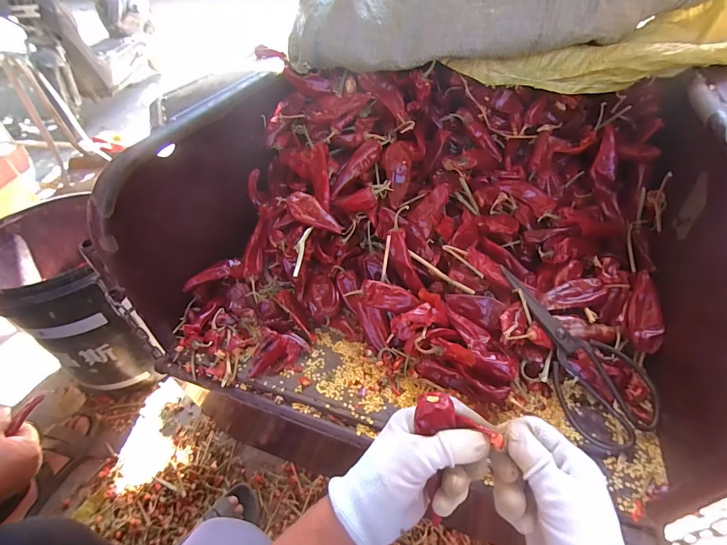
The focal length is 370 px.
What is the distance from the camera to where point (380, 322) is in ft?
1.400

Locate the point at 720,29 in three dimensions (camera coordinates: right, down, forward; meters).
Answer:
(0.408, -0.278, 0.419)

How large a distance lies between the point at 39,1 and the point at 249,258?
6.183 ft

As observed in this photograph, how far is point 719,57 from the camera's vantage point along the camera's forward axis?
0.394 m

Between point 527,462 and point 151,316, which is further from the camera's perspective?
point 151,316

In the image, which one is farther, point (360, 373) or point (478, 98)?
point (478, 98)

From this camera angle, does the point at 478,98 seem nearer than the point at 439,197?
No

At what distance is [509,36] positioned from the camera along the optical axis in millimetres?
404

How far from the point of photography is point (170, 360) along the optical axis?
44.1cm

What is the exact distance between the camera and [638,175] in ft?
1.520

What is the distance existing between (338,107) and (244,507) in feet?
2.390

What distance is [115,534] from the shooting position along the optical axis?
26.96 inches

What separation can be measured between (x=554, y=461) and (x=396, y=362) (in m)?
0.180

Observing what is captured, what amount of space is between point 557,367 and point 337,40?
44.3 centimetres

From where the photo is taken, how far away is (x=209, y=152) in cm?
45.0

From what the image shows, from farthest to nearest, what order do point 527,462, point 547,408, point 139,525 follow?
point 139,525 → point 547,408 → point 527,462

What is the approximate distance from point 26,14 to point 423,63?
196.8 cm

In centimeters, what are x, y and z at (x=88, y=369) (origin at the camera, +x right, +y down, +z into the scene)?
(-56.0, 19.8, 74.9)

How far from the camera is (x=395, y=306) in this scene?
0.419m

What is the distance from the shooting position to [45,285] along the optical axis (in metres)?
0.614

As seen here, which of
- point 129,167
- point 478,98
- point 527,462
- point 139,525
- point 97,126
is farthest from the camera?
point 97,126

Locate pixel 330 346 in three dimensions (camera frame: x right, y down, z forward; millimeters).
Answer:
(-40, 90, 446)

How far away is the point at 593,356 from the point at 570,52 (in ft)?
1.118
